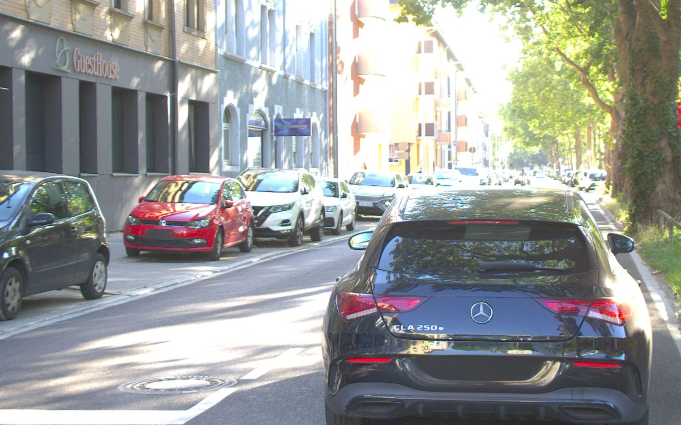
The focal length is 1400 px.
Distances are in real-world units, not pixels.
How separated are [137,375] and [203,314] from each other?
4322 mm

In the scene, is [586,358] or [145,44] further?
[145,44]

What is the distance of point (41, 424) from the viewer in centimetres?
871

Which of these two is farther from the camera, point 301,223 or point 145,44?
point 145,44

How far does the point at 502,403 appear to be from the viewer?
6668 millimetres

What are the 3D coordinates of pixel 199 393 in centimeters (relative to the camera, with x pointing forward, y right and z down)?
(980, -99, 127)

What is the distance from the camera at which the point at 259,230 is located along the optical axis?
26.5 m

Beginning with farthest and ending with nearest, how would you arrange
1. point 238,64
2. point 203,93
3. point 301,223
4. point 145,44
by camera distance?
1. point 238,64
2. point 203,93
3. point 145,44
4. point 301,223

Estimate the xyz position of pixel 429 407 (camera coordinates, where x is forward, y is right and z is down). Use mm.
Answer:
(6724, 428, 932)

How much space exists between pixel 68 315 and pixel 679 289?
7.81 m

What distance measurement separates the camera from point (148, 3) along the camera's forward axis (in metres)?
33.5

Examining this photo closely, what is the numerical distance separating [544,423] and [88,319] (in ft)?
30.3

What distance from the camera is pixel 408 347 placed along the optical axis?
676cm

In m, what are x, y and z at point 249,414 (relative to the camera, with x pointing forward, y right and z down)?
(8.92, -0.58, 1.28)

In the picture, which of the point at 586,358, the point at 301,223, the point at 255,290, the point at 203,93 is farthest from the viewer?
the point at 203,93

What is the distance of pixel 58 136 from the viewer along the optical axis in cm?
2847

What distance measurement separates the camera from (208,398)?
30.7ft

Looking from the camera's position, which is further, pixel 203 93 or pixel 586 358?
pixel 203 93

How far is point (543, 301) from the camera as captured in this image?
668 centimetres

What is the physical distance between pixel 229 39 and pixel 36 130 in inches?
590

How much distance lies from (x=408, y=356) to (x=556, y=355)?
708 millimetres

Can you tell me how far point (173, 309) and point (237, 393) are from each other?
6334 mm

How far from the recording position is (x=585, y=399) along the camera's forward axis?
21.7 ft
